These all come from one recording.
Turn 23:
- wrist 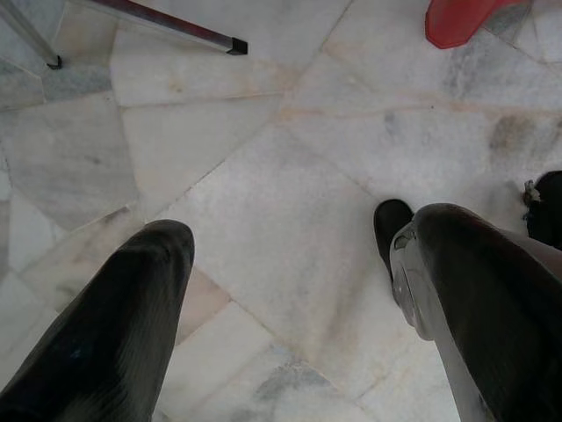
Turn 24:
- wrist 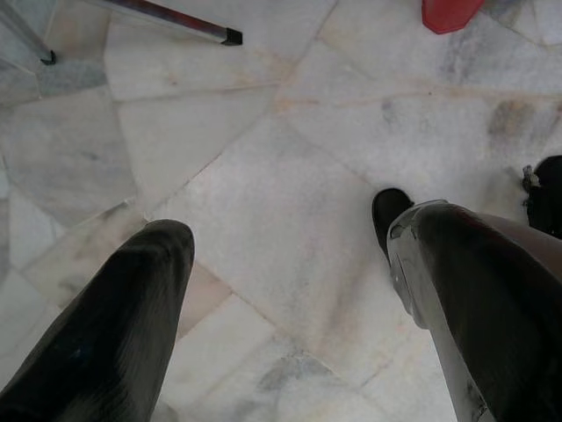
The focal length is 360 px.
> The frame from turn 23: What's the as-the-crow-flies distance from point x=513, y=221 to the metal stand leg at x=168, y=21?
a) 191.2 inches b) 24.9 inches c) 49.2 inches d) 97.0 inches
b
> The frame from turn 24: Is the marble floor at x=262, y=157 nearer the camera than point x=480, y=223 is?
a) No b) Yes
a
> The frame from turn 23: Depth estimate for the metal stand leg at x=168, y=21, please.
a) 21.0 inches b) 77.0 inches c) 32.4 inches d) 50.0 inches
a
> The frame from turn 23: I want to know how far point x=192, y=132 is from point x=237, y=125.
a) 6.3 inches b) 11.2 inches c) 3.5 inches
c
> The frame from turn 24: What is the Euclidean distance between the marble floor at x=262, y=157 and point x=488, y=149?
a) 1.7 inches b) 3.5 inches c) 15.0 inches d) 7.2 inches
c
